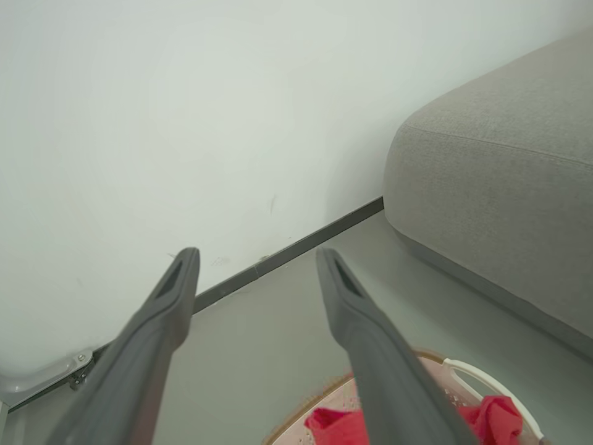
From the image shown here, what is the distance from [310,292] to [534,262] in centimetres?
45.8

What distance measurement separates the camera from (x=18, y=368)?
61.7cm

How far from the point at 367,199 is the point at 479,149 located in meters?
0.470

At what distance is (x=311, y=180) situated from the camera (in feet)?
2.700

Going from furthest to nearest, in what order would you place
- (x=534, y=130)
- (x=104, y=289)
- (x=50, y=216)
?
1. (x=104, y=289)
2. (x=50, y=216)
3. (x=534, y=130)

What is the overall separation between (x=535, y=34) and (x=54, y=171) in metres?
1.374

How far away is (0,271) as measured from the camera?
1.770 feet

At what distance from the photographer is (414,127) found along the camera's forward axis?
595 mm

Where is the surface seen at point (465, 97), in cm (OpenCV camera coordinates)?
(30.1, -22.4, 57.1)

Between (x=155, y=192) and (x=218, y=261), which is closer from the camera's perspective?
(x=155, y=192)

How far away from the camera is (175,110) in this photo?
59.8 centimetres

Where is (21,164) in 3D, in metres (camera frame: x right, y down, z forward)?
(-0.515, -0.111, 0.502)

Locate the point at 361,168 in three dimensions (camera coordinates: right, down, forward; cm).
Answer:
(18.1, -15.3, 88.6)

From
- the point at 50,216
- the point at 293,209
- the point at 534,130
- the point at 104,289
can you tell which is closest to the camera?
the point at 534,130

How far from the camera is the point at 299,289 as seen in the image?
789 mm

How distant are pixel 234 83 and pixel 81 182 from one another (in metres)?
0.376

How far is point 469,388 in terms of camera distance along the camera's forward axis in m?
0.380

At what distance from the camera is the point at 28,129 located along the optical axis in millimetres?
491

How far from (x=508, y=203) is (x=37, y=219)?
2.729ft

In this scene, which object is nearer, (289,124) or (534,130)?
(534,130)

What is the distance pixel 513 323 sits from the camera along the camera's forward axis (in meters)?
0.603

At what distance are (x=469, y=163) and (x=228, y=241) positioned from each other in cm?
54.3

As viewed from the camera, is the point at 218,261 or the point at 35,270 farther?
the point at 218,261
